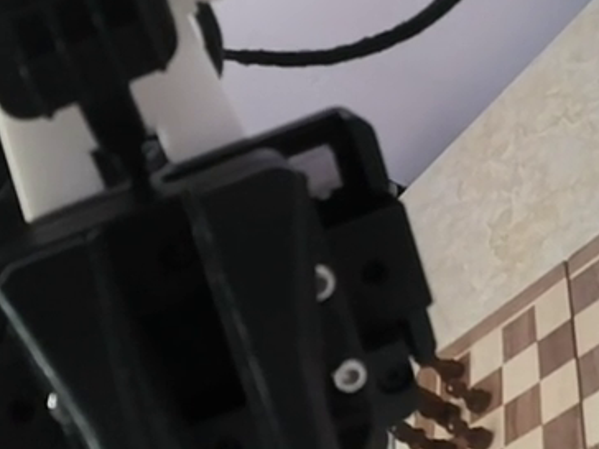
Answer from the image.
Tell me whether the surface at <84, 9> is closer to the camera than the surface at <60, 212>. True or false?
true
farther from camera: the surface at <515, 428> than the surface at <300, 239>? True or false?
true
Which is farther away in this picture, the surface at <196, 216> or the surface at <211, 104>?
the surface at <211, 104>
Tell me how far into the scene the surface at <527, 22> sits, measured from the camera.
around 78.1 cm
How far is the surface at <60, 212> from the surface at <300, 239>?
around 6.1 cm
